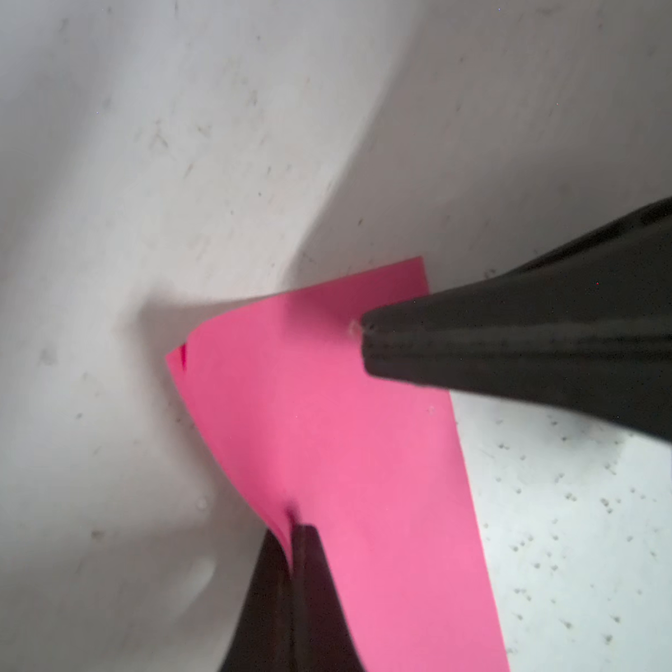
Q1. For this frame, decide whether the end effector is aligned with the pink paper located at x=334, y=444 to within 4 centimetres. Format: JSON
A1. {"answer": true}

